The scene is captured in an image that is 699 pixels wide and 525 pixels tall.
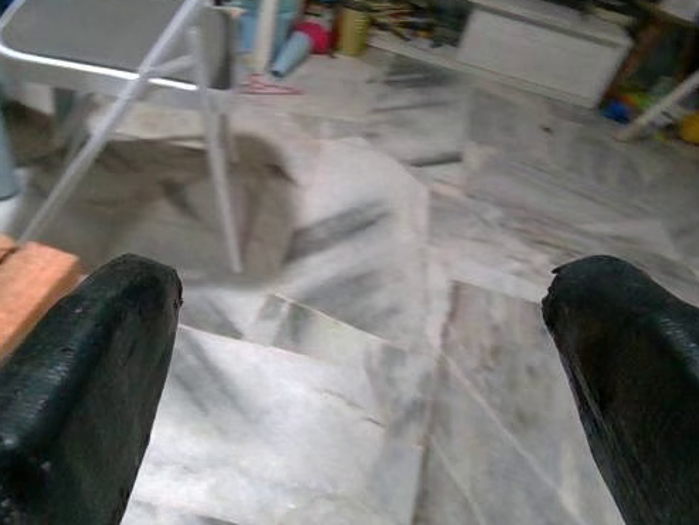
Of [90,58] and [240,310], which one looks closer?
[90,58]

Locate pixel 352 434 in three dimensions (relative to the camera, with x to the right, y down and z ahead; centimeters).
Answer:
(0.3, 28.4, 96.3)

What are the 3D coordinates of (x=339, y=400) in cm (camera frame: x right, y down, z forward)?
(-1.9, 23.9, 100.6)

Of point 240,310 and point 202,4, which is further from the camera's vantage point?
point 240,310

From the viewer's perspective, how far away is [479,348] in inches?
46.52

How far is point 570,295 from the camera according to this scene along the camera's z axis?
0.314ft

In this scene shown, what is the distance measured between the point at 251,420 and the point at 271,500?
13.3 cm

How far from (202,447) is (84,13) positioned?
0.76 meters

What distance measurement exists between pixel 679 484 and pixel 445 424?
3.256 feet

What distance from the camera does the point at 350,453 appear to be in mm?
939

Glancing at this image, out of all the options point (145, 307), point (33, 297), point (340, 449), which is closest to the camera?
point (145, 307)

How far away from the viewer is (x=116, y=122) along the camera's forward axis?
2.893 feet

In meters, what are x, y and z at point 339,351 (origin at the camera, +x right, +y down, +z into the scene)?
(-0.020, 0.166, 1.087)

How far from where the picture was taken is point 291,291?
3.839 ft

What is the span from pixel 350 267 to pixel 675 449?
1.20m

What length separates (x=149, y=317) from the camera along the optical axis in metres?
0.09

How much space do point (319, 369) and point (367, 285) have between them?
0.26 metres

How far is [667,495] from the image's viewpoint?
7.5 cm

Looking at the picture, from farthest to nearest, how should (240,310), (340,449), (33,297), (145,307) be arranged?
1. (240,310)
2. (340,449)
3. (33,297)
4. (145,307)

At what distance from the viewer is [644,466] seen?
0.08 metres

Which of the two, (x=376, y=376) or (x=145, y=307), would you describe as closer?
(x=145, y=307)

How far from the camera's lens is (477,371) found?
3.720 feet
